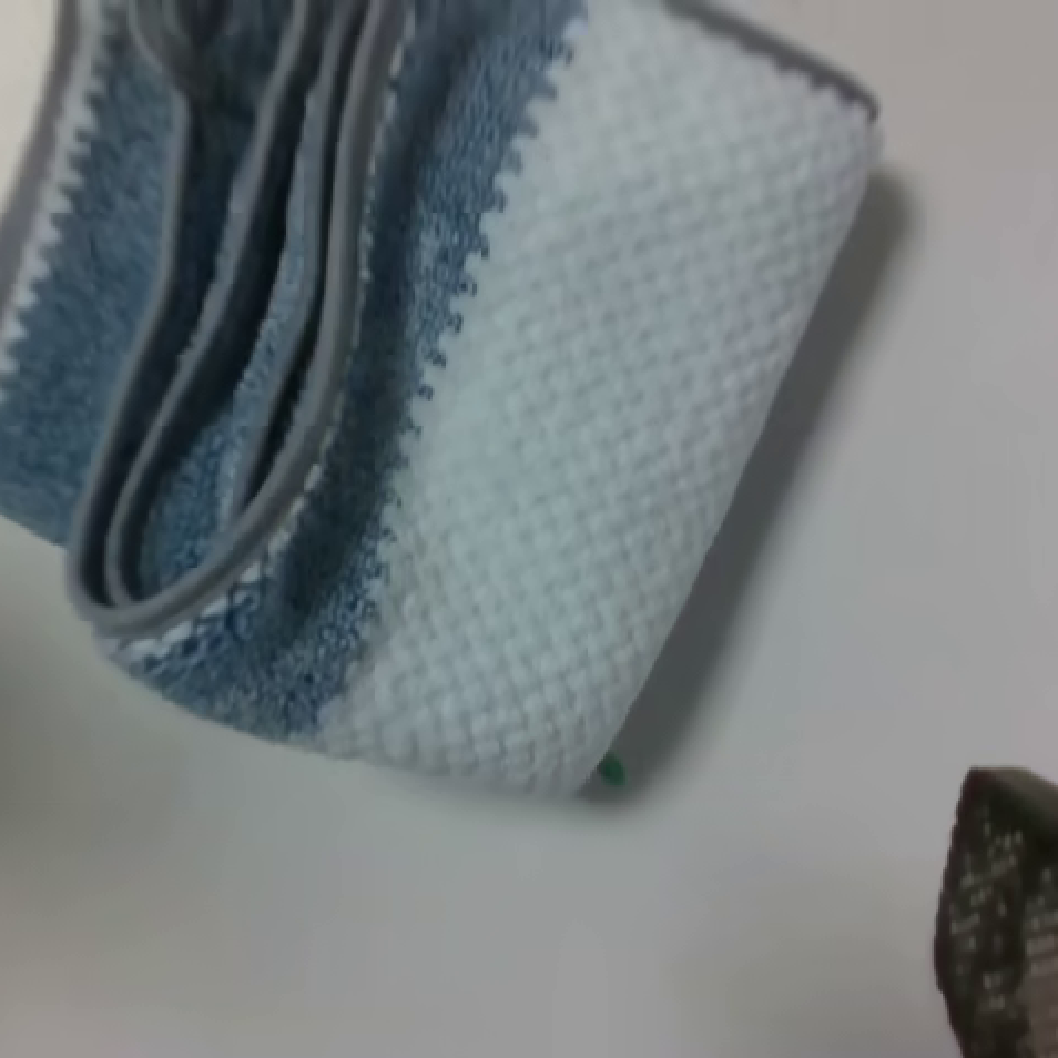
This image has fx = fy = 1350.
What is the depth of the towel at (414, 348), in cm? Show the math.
Physical size ≈ 17.7 cm
Endpoints: (6, 209), (743, 461)
Size in pixels = sqrt((743 - 6)^2 + (461 - 209)^2) = 779 px
Depth = focal length * physical size / size in pixels = 1350 * 17.7 / 779 = 30.7 cm
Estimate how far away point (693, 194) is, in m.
0.291
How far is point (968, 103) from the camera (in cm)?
34.8
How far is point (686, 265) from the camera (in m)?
0.295
